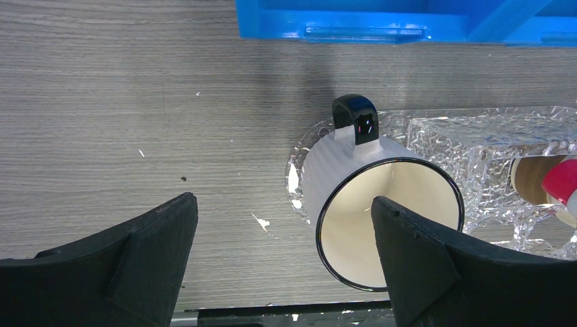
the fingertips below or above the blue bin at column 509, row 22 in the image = below
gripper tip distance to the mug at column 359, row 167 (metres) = 0.045
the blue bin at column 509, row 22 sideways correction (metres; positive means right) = 0.129
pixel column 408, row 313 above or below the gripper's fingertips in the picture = below
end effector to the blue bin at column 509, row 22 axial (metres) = 0.087
